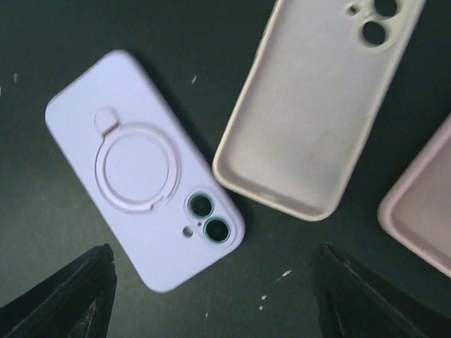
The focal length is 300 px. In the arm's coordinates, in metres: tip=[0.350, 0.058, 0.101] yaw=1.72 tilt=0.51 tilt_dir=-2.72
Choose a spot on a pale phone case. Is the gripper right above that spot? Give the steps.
Pale phone case: at (414, 211)
Where the gripper would land: (234, 217)
Error right in the picture ≈ 0.099 m
Error up in the picture ≈ 0.006 m
Picture right, in the arm's axes = (cos(yaw), sin(yaw)) = (cos(1.72), sin(1.72)) = (-0.149, 0.989)
Picture up, in the arm's axes = (-sin(yaw), cos(yaw)) = (-0.989, -0.149)
Move = error right * picture right + error up * picture up = 0.099 * (-0.149, 0.989) + 0.006 * (-0.989, -0.149) = (-0.021, 0.097) m
Target = tip + move = (0.350, 0.058) + (-0.021, 0.097) = (0.329, 0.155) m
Distance to move = sqrt((-0.021)^2 + 0.097^2) = 0.099 m
Lined up (within 0.02 m)? 0.099 >= 0.02, so no
